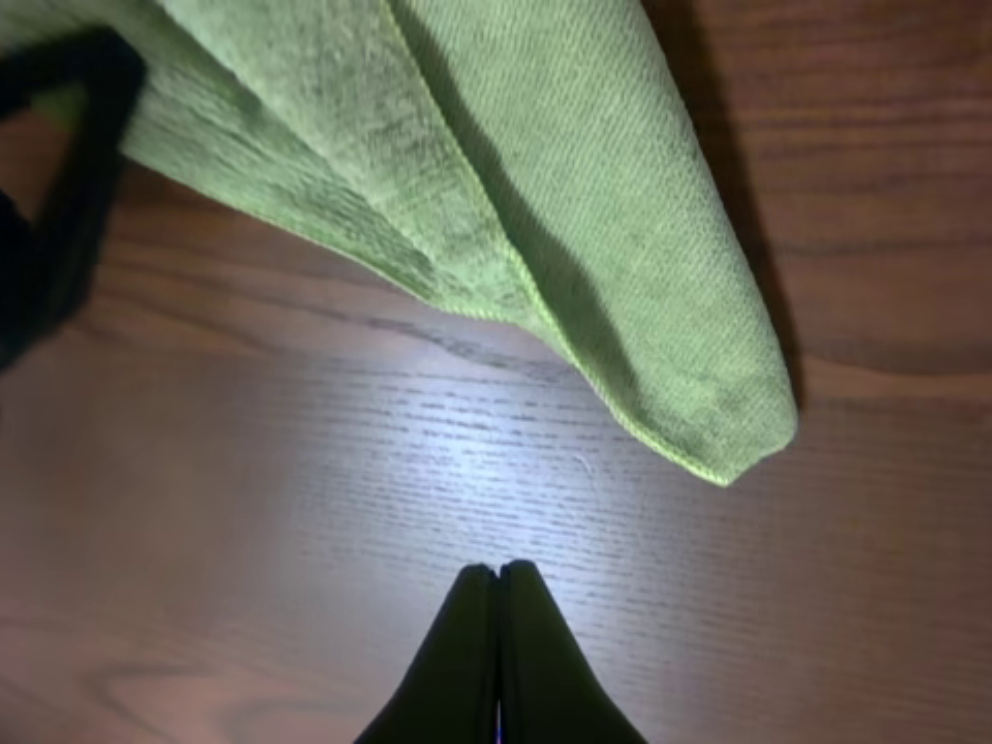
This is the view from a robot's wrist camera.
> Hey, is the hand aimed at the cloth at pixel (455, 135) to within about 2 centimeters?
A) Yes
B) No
B
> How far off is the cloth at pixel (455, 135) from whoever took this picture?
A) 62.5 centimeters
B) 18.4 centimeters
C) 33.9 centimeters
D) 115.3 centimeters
B
